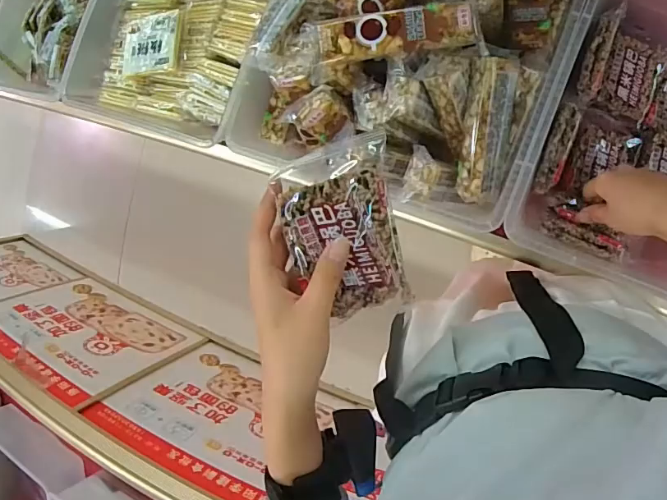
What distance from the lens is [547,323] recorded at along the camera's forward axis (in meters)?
0.36

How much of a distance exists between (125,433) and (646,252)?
3.264ft

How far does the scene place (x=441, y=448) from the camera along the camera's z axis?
0.27 meters

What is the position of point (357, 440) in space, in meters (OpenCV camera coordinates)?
(0.013, 0.146, 0.376)

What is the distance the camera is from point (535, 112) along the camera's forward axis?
0.41 meters

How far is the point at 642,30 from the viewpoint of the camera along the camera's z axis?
0.46 m

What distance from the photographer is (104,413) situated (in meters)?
1.00

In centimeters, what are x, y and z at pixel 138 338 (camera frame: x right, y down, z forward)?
(-57.3, 22.5, 135.6)

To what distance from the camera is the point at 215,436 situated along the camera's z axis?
105.3cm

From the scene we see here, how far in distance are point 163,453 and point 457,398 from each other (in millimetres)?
808

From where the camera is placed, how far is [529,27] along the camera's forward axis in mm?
423

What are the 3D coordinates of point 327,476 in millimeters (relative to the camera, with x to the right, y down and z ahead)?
(-13, 165, 351)

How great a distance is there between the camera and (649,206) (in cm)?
34.6

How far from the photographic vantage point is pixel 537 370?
327 millimetres
